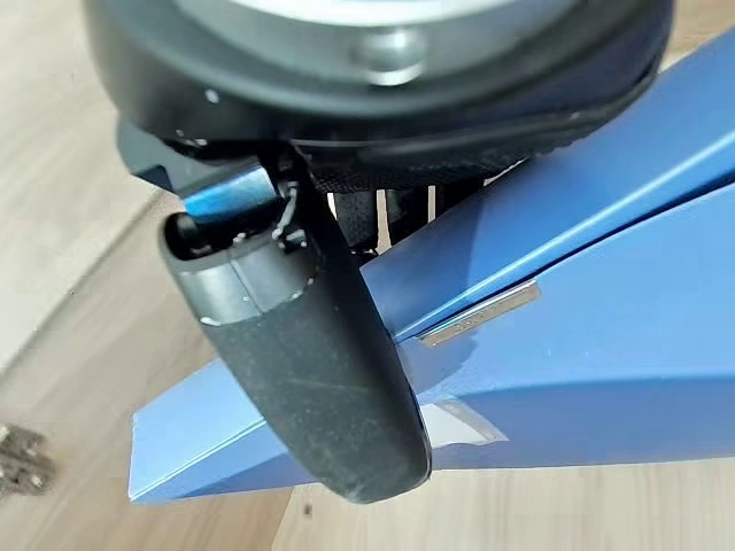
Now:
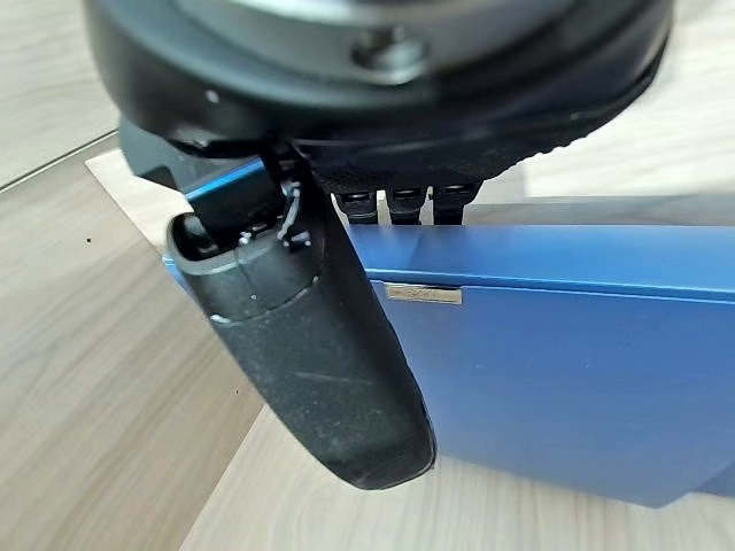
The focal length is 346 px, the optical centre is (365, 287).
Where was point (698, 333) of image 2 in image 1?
out of view
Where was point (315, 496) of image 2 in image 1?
hidden
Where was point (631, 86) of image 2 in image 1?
on the gripper
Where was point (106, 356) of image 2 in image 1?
hidden
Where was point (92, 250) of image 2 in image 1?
hidden
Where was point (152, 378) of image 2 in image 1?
hidden
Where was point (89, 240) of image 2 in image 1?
hidden
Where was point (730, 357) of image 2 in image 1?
out of view
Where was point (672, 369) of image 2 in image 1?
out of view
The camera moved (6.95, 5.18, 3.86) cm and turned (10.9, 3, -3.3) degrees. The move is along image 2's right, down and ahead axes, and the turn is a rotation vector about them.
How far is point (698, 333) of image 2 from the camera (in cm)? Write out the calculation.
Same point in image 1: out of view, so can't triangulate
Estimated depth: about 10.8 cm
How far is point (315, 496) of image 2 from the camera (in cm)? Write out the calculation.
Same point in image 1: hidden, so can't triangulate
Estimated depth: about 32.1 cm
